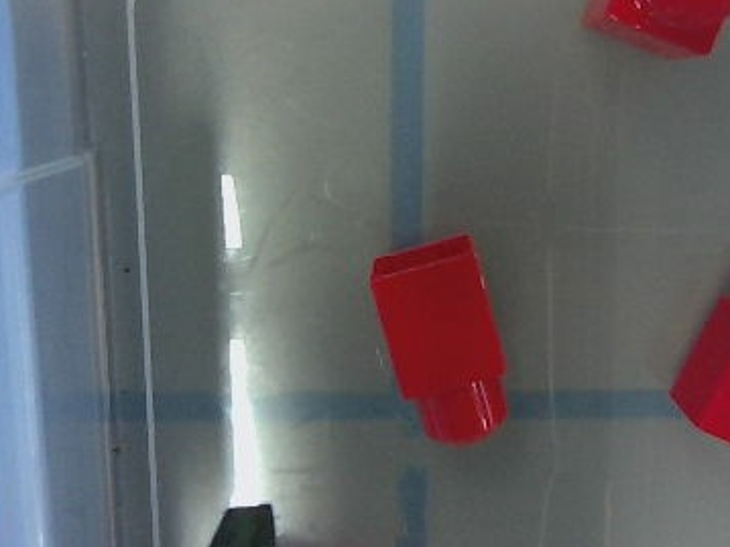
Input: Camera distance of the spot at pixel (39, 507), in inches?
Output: Roughly 11.2 in.
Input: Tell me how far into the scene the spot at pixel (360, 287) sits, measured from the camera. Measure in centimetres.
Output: It's 30.1 cm away.
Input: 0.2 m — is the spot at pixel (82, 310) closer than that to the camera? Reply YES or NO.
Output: NO.
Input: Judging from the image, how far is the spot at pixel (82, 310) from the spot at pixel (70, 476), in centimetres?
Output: About 5.0 cm, straight-line.
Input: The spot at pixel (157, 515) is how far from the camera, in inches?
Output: 12.6 in, roughly.
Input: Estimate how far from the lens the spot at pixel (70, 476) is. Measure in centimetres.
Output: Estimated at 29.9 cm.
